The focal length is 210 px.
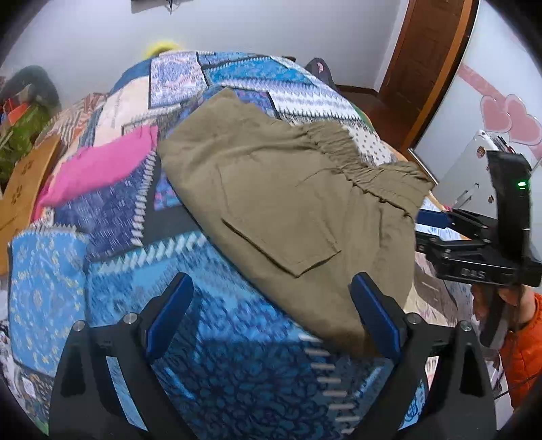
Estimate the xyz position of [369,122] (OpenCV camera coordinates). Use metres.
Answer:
(0.253, -0.249, 0.454)

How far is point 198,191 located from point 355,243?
141 mm

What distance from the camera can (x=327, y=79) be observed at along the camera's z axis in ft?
4.418

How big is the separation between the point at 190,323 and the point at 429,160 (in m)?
1.513

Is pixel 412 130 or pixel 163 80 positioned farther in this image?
pixel 412 130

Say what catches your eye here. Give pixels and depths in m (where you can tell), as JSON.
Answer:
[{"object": "pink cloth", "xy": [102, 166], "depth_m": 0.265}, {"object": "orange sleeve", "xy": [522, 355]}, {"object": "patchwork bedspread", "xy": [220, 355]}, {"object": "cardboard box", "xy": [24, 190]}, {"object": "wooden door", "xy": [430, 61]}]

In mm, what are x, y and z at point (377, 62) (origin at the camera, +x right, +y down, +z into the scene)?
(1126, -1671, 1527)

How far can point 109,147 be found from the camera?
0.302 meters

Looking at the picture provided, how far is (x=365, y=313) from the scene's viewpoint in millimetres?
89

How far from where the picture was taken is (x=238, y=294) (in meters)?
0.144

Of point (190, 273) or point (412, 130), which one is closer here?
point (190, 273)

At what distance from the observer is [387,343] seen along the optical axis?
6.4cm

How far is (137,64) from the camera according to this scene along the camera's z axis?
1.625 ft

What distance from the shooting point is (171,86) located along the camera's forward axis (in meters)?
0.451

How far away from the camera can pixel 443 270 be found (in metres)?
0.114

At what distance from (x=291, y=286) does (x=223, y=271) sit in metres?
0.055

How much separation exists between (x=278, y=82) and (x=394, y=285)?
0.455m

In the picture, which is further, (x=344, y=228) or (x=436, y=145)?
(x=436, y=145)
